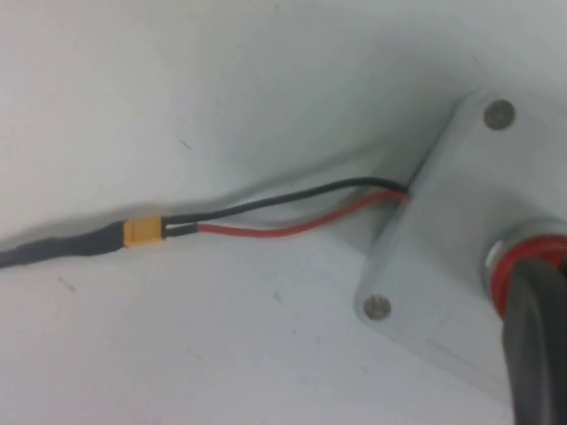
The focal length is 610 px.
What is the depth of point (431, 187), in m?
0.154
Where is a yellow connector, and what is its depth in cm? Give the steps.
Pixel: (145, 230)
Endpoints: (124, 234), (161, 228)
Apparent span = √((161 − 124)² + (234 − 228)²) = 37 px
Real span ≈ 1.5 cm
Distance from the camera = focal length × real span / apparent span = 610 × 1.5 / 37 = 24.7 cm
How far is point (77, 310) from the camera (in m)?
0.253
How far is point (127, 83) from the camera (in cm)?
23.6
